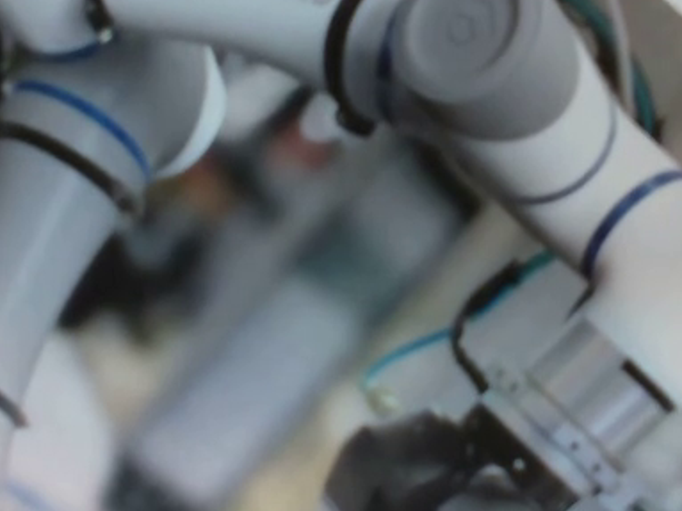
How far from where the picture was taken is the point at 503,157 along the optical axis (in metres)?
0.107

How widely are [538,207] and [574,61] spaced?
0.61 inches

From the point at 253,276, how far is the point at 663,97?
5.0 centimetres

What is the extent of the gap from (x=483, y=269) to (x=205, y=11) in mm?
41

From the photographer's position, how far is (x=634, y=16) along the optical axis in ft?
0.390

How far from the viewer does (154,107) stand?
12.5 cm

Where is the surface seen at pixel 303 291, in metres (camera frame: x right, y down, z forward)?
(-0.004, 0.004, 0.127)

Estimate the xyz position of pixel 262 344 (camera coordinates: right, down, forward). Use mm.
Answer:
(-9, 11, 128)

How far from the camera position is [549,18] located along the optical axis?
0.325 ft

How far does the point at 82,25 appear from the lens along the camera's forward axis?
0.121 metres

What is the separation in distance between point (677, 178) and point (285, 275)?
0.148 ft

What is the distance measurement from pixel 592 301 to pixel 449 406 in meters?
0.021

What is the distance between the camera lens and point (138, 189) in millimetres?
128

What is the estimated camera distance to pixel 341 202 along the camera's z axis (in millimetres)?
126

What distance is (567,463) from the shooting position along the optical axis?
0.384 feet

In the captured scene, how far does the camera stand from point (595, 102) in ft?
0.352

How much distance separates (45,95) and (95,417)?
0.129ft

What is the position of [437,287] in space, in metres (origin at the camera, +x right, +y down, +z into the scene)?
(0.011, 0.004, 0.124)
